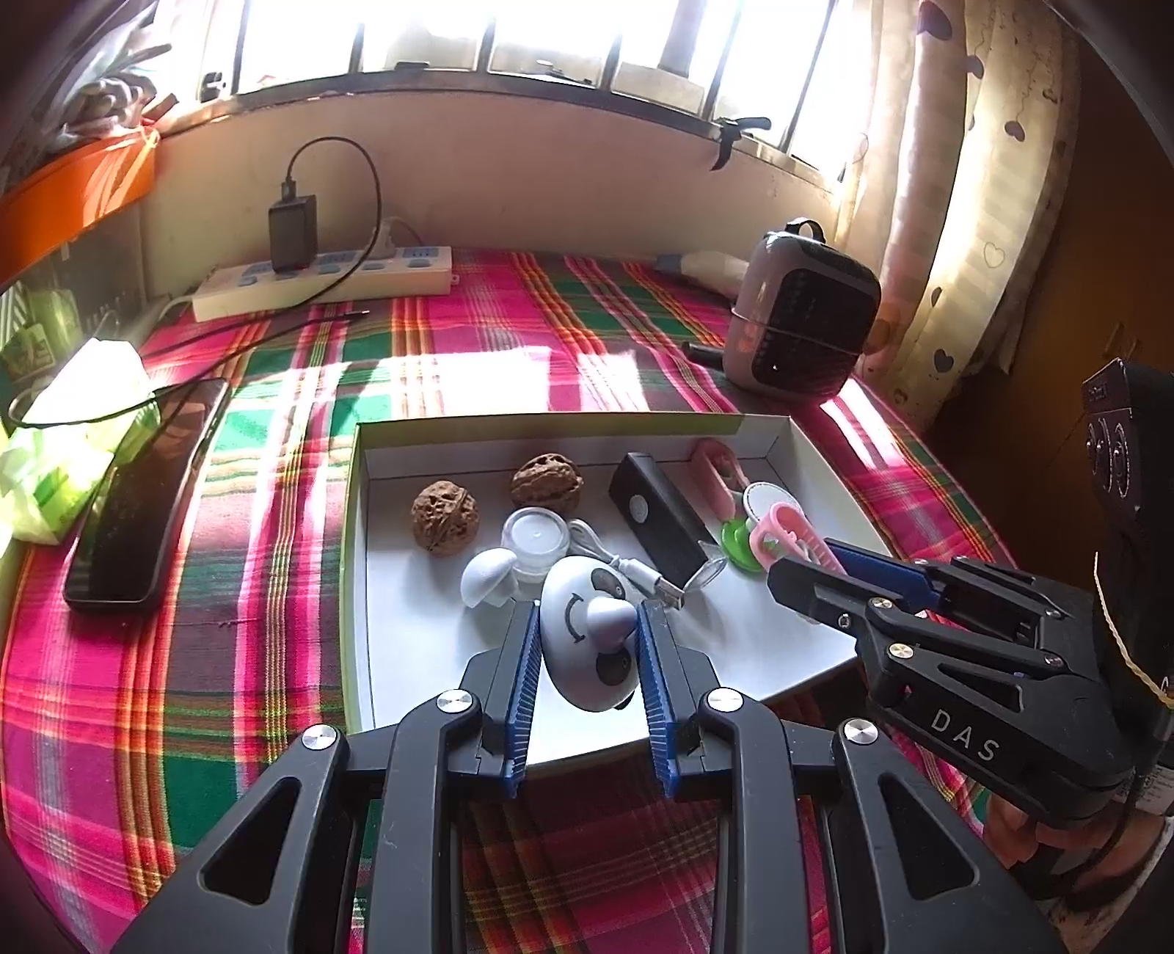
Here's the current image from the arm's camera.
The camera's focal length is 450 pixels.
**Question:** When the white power strip is spotted before the round white panda toy during a straight side-to-side glance across the photo, toward which side, right or left, is the glance moving?
**Answer:** right

**Question:** For a time-of-flight sensor at the lens, would the long black block at (660, 517) or the round white panda toy return its echo later? Answer the round white panda toy or the long black block at (660, 517).
**Answer:** the long black block

**Question:** If a gripper meant to grasp the leftmost of the white power strip or the round white panda toy in the image slipped onto the other one, which did it end up grasping?
**Answer:** the round white panda toy

**Question:** A rope from the camera is just long enough to reach the white power strip. Would it reach the round white panda toy too?
**Answer:** yes

